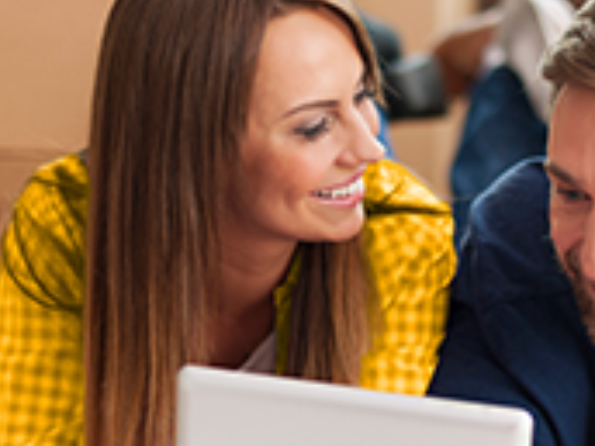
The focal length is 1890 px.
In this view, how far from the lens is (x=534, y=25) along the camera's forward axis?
2.34m

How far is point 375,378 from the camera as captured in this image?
1315 millimetres

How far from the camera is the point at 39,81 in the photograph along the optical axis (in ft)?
8.27

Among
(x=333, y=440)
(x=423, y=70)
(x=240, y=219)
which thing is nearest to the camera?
(x=333, y=440)

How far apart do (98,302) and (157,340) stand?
0.16 feet

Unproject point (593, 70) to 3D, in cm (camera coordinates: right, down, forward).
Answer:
(18, -9, 116)

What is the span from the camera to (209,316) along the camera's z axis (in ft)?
4.37

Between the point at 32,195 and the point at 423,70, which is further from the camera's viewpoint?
the point at 423,70

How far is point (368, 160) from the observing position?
126 cm

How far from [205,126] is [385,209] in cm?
18

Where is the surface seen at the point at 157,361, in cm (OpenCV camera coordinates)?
(-9, 9, 123)

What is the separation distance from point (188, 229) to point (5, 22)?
1.35 m

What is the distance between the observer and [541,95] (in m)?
2.30

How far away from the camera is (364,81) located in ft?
4.32

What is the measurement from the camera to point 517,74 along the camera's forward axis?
7.78 ft

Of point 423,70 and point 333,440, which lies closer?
point 333,440

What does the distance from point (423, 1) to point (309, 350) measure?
5.73 feet

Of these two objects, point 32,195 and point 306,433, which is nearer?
point 306,433

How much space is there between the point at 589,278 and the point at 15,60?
1474 mm

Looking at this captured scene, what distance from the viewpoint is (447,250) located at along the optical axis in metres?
1.35

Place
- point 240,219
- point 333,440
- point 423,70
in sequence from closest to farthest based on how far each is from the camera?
point 333,440, point 240,219, point 423,70

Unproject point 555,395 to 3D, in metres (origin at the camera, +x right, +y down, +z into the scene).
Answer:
(0.18, 0.12, 1.28)

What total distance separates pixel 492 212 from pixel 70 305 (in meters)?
0.30
